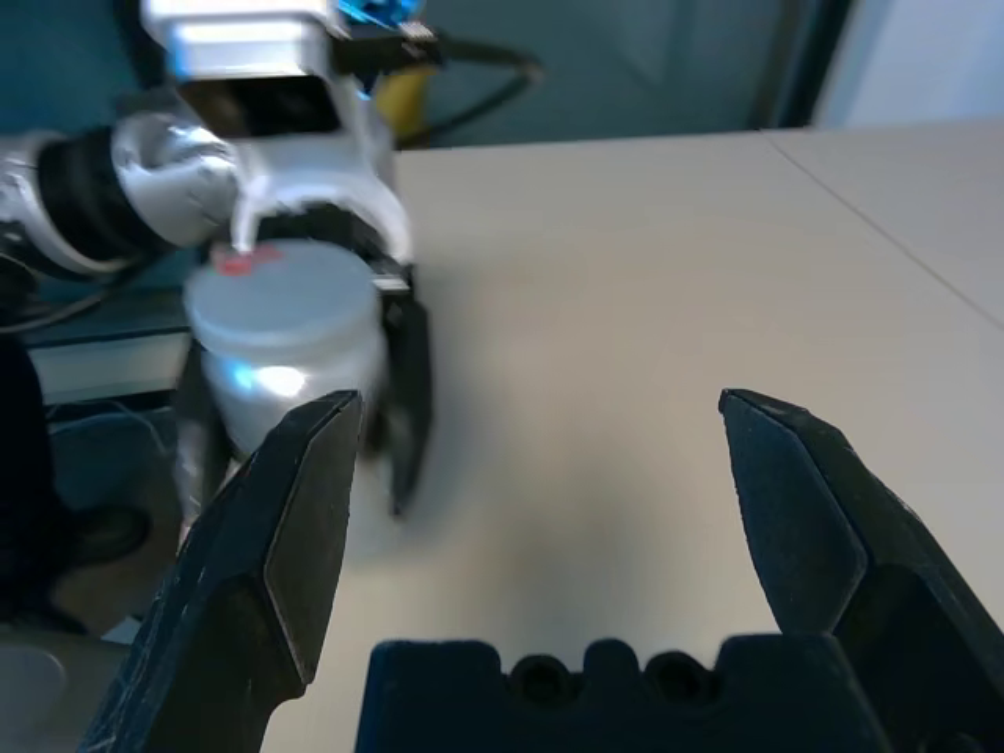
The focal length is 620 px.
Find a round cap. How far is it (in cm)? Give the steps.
Pixel: (305, 297)
Endpoints: (192, 325), (370, 274)
Span in pixels = sqrt((370 - 192)**2 + (325 - 274)**2) = 185 px
Physical span ~ 5.5 cm
Distance from the camera = focal length * physical span / span in pixels = 620 * 5.5 / 185 = 18.4 cm
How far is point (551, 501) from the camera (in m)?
0.35
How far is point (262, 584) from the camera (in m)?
0.08
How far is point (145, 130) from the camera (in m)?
0.27
